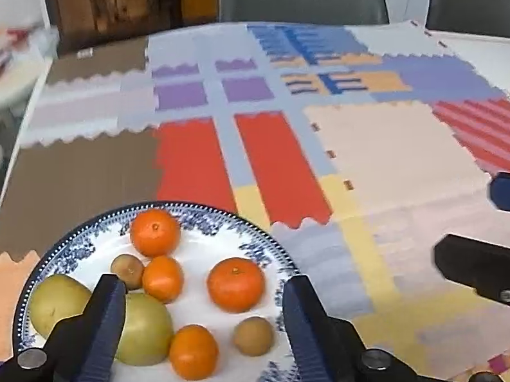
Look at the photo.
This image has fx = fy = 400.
Q1. The location of the green-yellow fruit @ (60, 297): how do I move the orange @ (192, 349) there, using the camera's left/right, up/down and forward/back?
1) 8.8 cm to the right, 2.9 cm up, 0.9 cm forward
2) 8.8 cm to the left, 2.9 cm up, 0.9 cm forward
3) 8.8 cm to the left, 2.9 cm down, 0.9 cm forward
4) 8.8 cm to the right, 2.9 cm down, 0.9 cm forward
A1. 2

Q2. Is the orange @ (192, 349) less than 4.4 cm wide?
1) Yes
2) No
A2. 1

